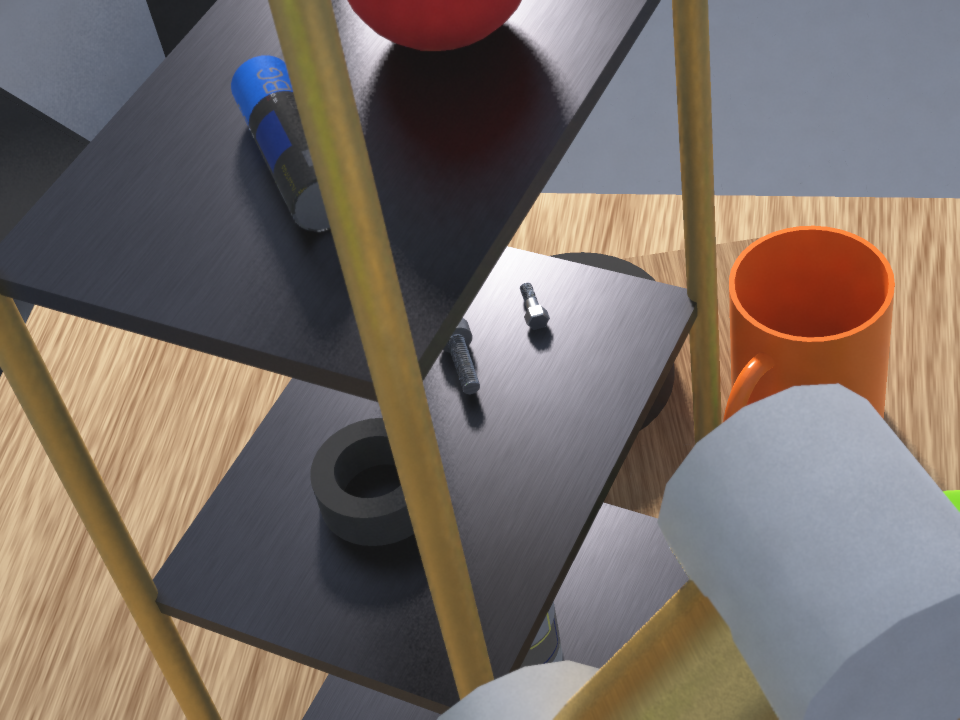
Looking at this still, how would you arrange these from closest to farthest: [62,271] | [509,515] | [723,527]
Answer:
1. [723,527]
2. [62,271]
3. [509,515]

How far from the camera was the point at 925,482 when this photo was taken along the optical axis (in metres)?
0.344

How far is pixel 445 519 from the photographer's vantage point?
487mm

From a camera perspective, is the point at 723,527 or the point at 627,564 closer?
the point at 723,527

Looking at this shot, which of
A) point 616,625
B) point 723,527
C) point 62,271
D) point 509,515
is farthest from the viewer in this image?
point 616,625

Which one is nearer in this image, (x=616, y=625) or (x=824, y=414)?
(x=824, y=414)

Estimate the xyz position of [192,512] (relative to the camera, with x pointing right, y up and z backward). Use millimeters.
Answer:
(-165, -88, -920)

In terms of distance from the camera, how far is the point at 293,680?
2.740 feet

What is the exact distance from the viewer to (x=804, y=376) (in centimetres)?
81.7

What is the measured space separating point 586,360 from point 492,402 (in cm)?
4.6

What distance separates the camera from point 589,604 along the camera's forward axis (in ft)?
2.727

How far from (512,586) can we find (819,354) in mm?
257

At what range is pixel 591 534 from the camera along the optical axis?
0.861 metres

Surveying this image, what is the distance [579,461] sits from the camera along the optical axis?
0.660 meters

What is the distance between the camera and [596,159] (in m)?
2.508

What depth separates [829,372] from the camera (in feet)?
2.671

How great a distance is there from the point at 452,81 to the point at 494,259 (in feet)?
0.272

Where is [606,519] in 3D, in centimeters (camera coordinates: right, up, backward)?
(6.8, -8.6, -86.6)

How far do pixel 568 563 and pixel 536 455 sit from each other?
0.054 m

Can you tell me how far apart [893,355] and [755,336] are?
0.499 feet

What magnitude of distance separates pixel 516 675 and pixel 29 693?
525 mm

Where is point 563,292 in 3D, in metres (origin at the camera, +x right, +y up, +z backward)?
(0.038, 0.031, -0.726)
